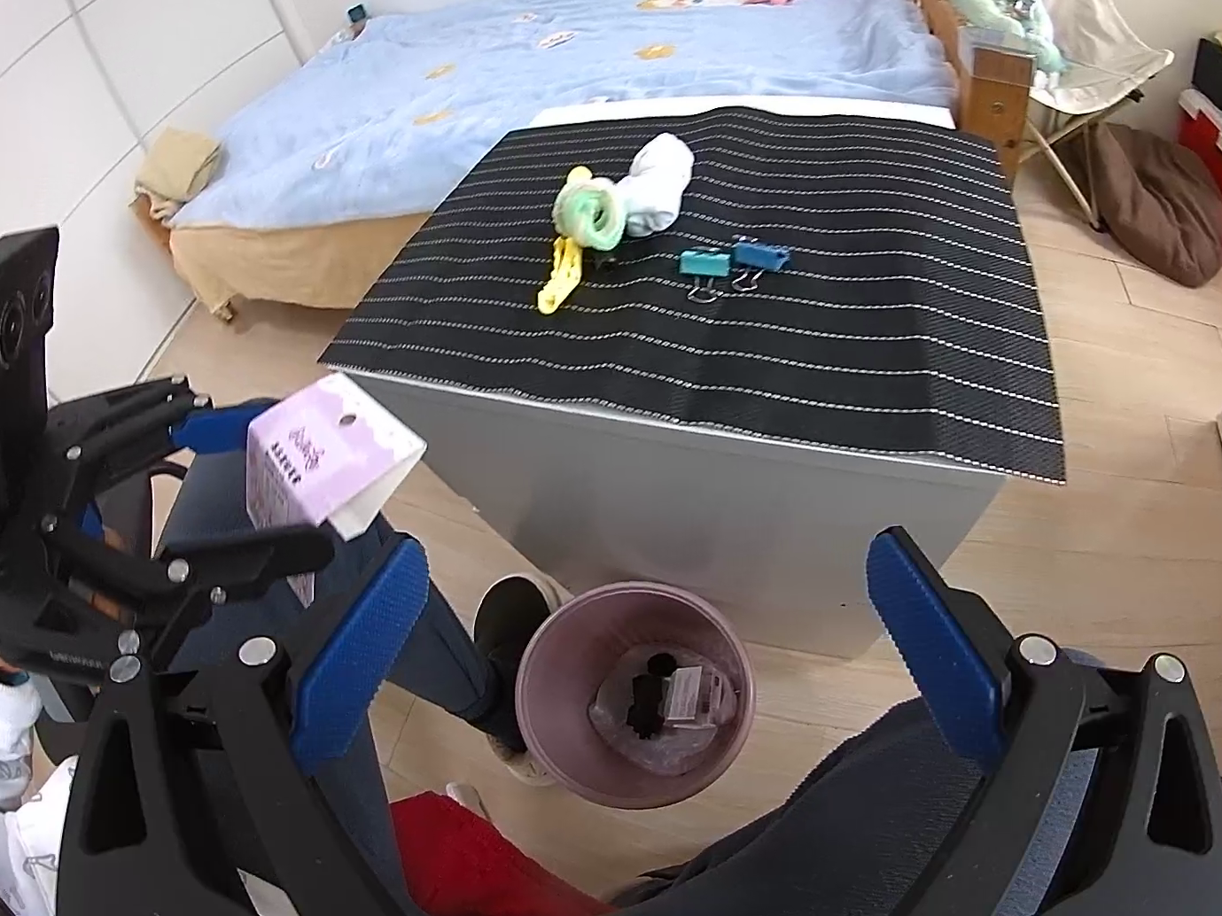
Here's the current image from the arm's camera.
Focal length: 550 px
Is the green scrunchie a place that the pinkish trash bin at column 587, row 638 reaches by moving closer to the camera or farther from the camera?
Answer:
closer
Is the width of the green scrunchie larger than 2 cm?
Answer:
yes
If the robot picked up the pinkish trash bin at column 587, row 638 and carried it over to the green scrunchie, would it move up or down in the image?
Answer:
up
